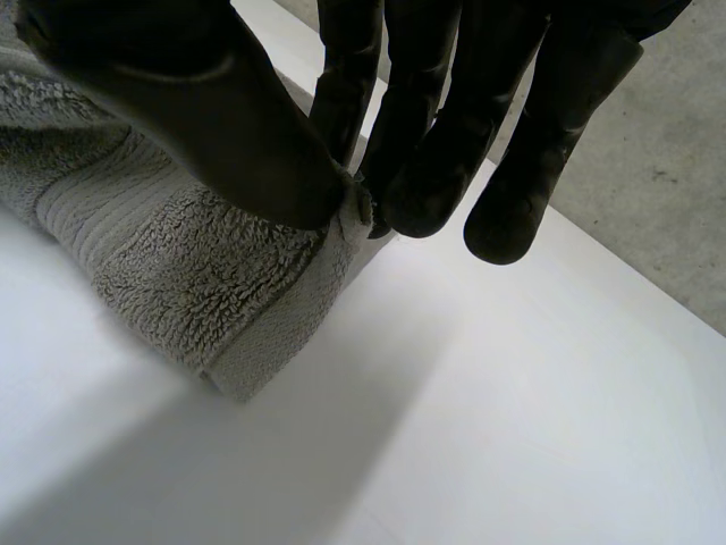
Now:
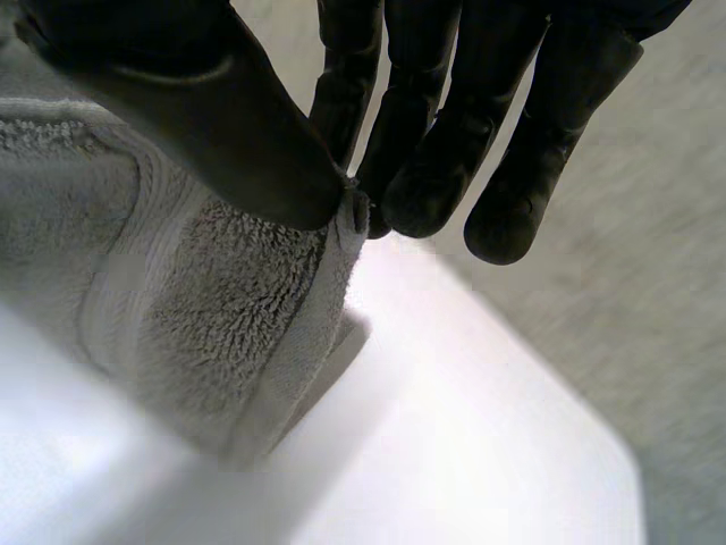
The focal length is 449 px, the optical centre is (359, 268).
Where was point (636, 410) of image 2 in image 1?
out of view
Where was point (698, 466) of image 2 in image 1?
out of view
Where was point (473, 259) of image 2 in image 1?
hidden
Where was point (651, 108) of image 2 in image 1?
out of view
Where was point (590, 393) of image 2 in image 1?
[694, 299]
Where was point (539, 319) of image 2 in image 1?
[628, 224]
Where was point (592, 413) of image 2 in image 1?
[699, 320]
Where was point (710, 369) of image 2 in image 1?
out of view
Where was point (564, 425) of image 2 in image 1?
[677, 330]
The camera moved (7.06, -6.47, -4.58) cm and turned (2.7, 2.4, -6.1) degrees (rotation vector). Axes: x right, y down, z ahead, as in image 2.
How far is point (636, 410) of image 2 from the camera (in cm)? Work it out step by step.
Match in image 1: out of view, so can't triangulate
Depth ~ 59.8 cm
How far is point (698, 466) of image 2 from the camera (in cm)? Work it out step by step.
Match in image 1: out of view, so can't triangulate
Depth ~ 57.8 cm
